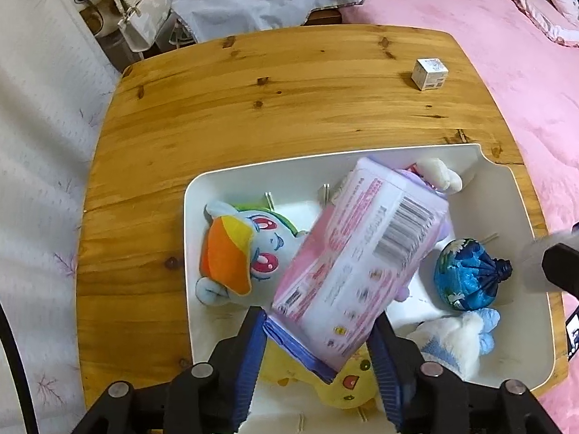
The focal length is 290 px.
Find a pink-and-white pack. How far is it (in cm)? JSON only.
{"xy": [358, 257], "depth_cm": 9.8}
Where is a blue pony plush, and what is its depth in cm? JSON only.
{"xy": [240, 252], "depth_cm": 21.7}
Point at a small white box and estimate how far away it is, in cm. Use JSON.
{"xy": [429, 73], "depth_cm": 33.2}
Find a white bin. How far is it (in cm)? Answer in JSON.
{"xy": [511, 334], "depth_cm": 24.7}
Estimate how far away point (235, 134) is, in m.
0.346
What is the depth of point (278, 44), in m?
0.400
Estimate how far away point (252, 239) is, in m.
0.230
